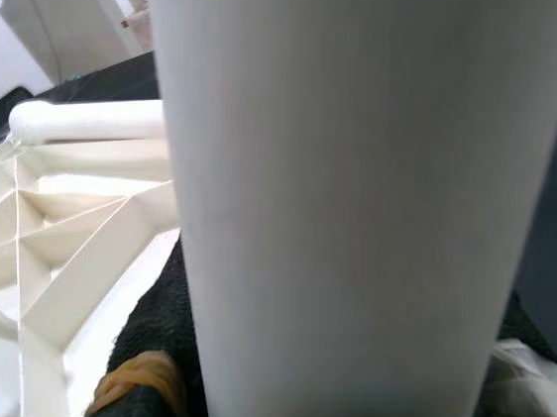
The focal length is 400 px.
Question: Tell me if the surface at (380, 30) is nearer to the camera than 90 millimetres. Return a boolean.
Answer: True

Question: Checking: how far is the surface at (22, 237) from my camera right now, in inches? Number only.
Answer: 11.3

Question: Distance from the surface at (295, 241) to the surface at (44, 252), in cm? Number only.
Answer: 29.8

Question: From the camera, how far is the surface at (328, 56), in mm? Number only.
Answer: 44

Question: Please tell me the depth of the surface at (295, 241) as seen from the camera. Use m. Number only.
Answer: 0.051

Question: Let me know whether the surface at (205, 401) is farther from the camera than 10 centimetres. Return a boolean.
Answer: False

